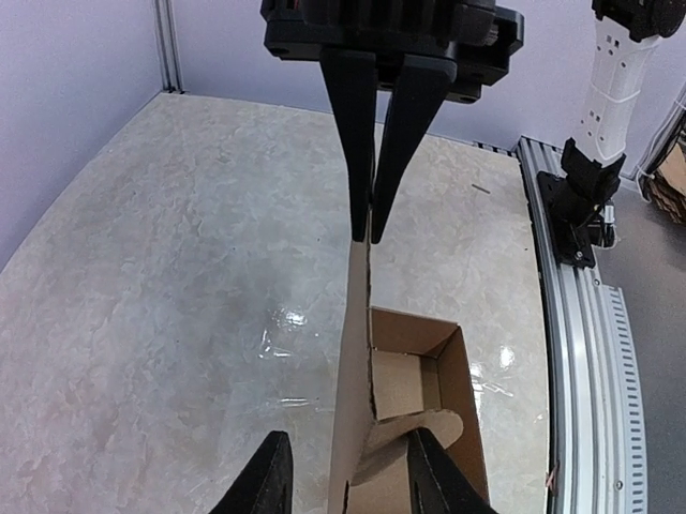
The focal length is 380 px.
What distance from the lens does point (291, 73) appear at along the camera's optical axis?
666 millimetres

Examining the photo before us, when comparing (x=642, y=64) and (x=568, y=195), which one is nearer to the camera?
(x=642, y=64)

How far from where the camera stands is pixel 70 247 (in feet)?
1.337

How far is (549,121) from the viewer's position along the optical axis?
63.2cm

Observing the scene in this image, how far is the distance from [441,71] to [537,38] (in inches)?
22.94

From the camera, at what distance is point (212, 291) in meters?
0.395

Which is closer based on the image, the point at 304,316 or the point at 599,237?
the point at 304,316

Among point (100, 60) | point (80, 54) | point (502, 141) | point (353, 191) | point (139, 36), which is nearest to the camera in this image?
point (353, 191)

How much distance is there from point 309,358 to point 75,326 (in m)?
0.267

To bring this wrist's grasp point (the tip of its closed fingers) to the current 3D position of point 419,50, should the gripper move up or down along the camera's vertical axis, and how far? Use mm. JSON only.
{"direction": "up", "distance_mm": 124}

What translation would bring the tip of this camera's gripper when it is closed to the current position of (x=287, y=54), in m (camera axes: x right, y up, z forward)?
(-0.023, 0.130, 0.038)

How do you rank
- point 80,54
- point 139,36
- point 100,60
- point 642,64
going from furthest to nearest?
point 139,36 > point 100,60 > point 80,54 > point 642,64

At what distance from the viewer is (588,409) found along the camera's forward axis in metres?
0.340

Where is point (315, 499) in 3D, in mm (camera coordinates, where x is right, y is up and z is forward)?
(-24, -207, 278)

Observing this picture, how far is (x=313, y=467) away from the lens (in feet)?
0.971

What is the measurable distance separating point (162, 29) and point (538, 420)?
0.877 meters

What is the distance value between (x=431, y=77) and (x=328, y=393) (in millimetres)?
293

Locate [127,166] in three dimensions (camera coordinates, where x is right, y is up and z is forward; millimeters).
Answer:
(-337, 142, 511)

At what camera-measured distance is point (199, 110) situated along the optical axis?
0.617 meters

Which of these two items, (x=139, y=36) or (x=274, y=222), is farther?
(x=139, y=36)

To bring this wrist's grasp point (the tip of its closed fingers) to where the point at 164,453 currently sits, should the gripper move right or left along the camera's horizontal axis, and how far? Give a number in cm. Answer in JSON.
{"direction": "left", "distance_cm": 16.4}

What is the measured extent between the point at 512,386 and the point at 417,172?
0.336 meters

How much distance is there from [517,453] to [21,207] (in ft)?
2.283

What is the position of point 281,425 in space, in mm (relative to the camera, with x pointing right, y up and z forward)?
(-57, -152, 317)

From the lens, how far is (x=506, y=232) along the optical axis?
1.627ft

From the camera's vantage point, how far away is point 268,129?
59.2cm

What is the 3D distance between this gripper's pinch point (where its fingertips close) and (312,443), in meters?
0.246
